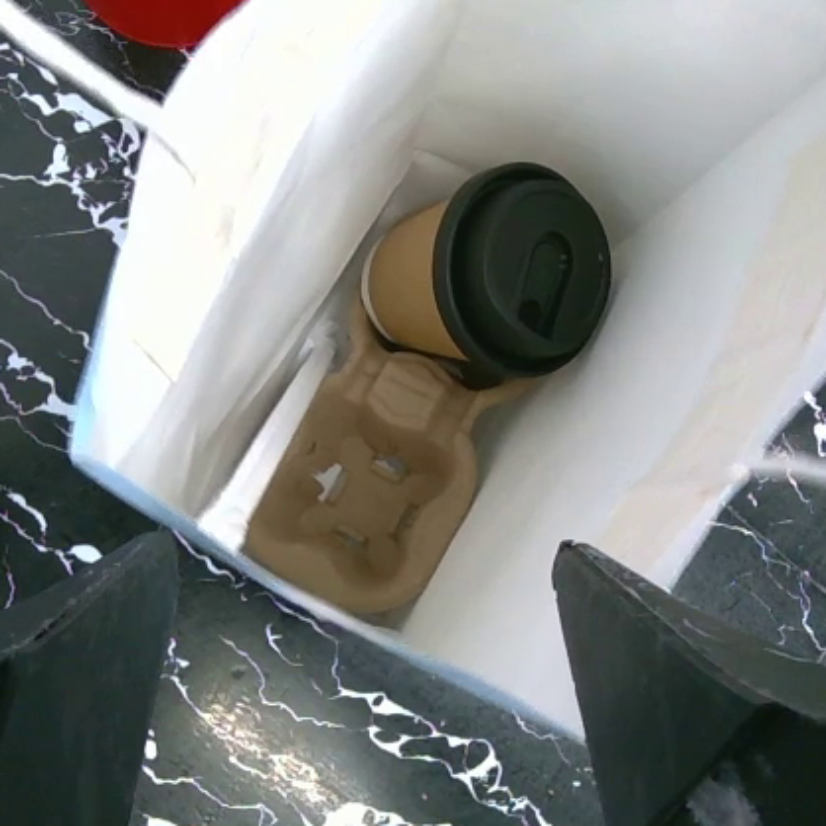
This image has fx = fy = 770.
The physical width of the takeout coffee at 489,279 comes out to 0.104 m.
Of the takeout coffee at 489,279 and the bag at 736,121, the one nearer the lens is the bag.
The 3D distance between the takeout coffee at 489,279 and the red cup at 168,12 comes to 0.240 m.
